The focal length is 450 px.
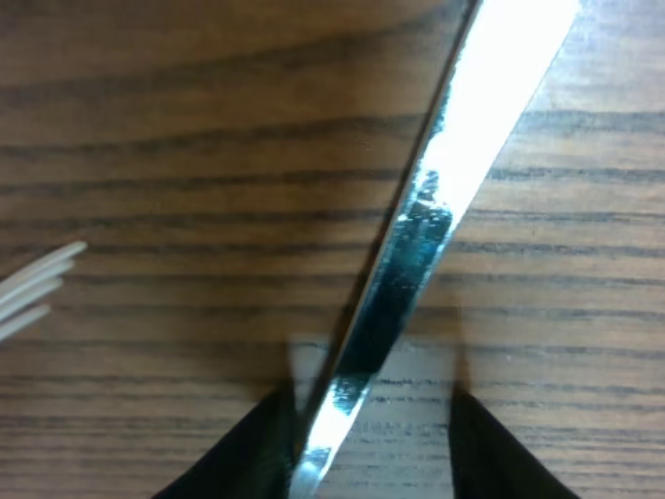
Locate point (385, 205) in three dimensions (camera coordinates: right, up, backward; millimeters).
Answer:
(9, 8, -78)

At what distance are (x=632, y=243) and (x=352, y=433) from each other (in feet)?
0.23

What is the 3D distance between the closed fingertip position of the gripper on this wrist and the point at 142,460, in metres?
0.06

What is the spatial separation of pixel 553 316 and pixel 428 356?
0.03 meters

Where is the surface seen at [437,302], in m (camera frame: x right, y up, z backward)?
(0.020, -0.010, -0.085)

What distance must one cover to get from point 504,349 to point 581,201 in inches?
1.27

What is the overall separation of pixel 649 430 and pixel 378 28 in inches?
3.88

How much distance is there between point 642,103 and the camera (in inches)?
2.65

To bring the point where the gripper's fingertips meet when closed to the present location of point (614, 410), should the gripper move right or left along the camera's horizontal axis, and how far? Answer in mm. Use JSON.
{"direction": "right", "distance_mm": 52}

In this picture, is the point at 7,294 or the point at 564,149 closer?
the point at 564,149

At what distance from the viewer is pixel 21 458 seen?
11.1 centimetres

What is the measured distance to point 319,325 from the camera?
89 mm

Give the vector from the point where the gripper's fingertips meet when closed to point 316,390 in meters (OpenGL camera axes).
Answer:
(-0.011, 0.004, -0.001)

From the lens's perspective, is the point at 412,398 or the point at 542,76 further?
the point at 412,398

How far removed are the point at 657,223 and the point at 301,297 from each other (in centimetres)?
6.6

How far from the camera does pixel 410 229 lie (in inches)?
3.09

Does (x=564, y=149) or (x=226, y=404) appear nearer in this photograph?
(x=564, y=149)

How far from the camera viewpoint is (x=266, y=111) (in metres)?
0.07

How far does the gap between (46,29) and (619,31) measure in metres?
0.09

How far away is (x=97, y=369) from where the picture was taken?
9.9 centimetres

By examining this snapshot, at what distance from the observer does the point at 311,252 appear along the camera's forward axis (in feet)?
0.27

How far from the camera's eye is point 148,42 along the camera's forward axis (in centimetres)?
7.3

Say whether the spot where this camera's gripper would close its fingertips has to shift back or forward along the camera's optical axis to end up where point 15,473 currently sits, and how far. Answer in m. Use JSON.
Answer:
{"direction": "forward", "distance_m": 0.018}

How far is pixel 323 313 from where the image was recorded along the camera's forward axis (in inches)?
3.46

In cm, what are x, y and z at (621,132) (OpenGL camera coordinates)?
(4.7, 1.9, -6.9)
